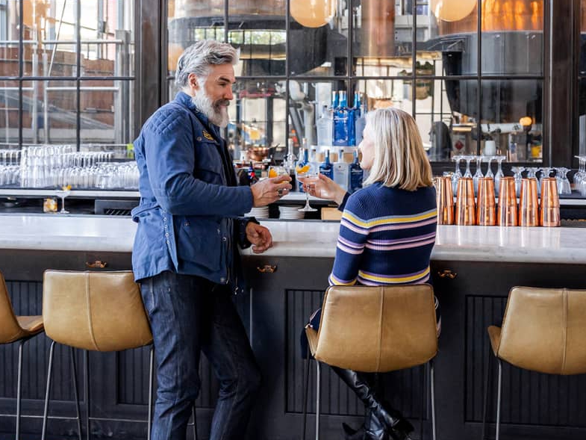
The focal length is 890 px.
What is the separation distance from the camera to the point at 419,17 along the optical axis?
23.3 feet

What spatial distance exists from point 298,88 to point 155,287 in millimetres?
4524

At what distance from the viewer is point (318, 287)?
3.49 meters

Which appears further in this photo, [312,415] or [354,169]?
[354,169]

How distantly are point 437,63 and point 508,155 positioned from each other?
926 mm

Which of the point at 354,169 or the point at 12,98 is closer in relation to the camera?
the point at 354,169

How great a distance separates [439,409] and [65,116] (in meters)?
5.17

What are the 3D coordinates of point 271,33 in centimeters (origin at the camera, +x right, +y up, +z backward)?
(-17, 148, -721)

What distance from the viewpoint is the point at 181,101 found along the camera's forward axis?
3.02m

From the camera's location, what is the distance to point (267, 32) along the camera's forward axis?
721cm

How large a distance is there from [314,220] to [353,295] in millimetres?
2151

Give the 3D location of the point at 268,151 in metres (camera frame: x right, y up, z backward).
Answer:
(-0.19, 0.53, -6.91)

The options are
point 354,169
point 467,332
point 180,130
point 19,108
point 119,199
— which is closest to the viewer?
point 180,130

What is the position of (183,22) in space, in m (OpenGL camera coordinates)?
(-0.89, 1.60, -7.33)

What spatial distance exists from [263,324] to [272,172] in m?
1.76

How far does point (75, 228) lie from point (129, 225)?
0.80 feet

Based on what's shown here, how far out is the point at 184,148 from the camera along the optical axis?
115 inches

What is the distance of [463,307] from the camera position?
3.44 meters

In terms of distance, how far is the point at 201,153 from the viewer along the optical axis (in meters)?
2.99

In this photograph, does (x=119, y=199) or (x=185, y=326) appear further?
(x=119, y=199)

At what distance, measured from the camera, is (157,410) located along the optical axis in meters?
2.98

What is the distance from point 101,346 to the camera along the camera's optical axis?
3113 millimetres

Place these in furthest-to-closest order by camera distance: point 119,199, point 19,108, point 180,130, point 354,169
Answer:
point 19,108 → point 119,199 → point 354,169 → point 180,130
